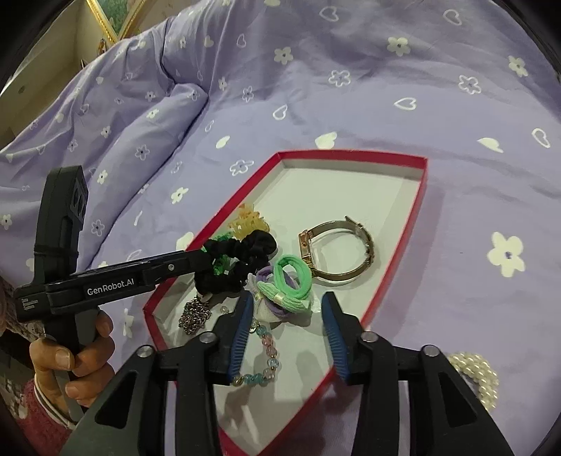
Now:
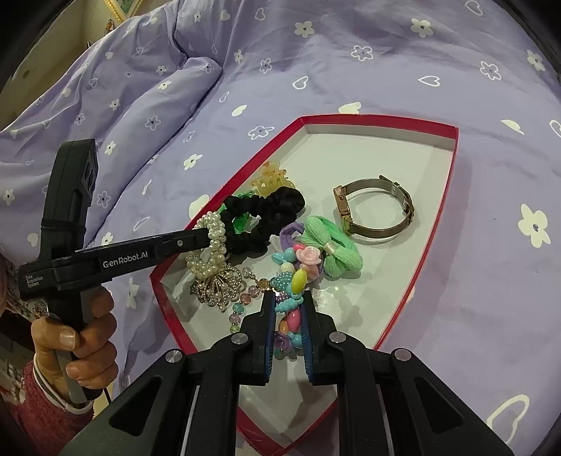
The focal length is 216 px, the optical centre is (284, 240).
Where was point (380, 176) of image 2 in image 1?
[346, 217]
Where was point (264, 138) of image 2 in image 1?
[244, 174]
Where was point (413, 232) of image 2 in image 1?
[373, 273]
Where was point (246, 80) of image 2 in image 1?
[230, 109]
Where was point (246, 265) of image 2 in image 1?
[225, 304]
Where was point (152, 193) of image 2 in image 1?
[142, 225]
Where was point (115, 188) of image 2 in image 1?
[108, 217]
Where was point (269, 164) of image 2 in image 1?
[245, 206]
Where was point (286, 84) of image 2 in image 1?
[267, 114]
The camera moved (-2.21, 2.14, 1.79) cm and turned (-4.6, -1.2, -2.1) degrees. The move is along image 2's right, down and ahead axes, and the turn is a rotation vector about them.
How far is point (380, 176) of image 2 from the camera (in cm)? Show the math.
In image 1: (346, 217)
Lens distortion: too large to triangulate
Depth ~ 16.7 cm
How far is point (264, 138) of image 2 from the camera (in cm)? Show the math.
In image 1: (244, 174)
Lens distortion: too large to triangulate
Depth ~ 29.8 cm
